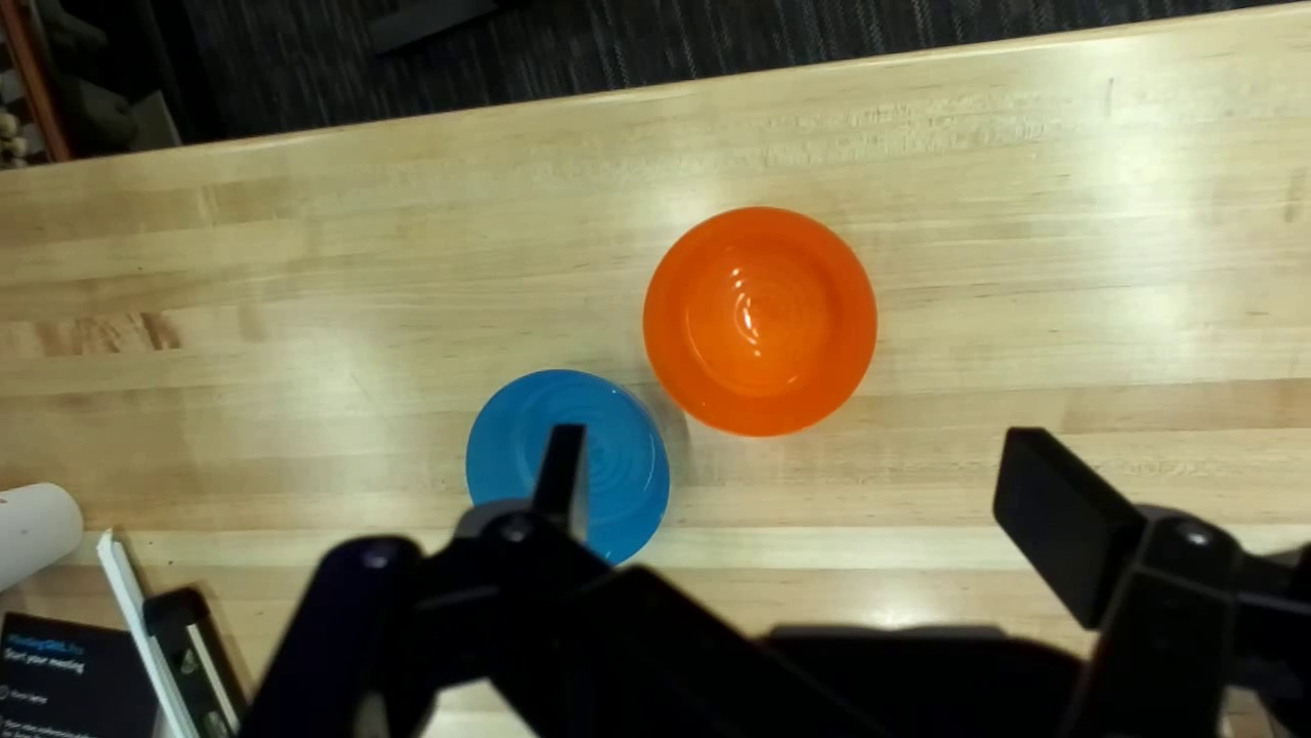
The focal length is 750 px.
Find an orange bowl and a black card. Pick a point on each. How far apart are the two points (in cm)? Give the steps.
Orange bowl: at (762, 314), depth: about 43.3 cm
Black card: at (75, 685), depth: about 57.5 cm
Difference in the image plane: about 57.4 cm
Depth difference = 57.5 - 43.3 = 14.2 cm
Total distance = sqrt(difference in the image plane^2 + depth difference^2) = sqrt(57.4^2 + 14.2^2) = 59.1 cm
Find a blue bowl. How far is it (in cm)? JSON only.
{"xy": [548, 398], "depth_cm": 45.8}
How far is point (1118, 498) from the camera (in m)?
0.128
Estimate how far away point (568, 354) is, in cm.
46.0
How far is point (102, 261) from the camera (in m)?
0.509
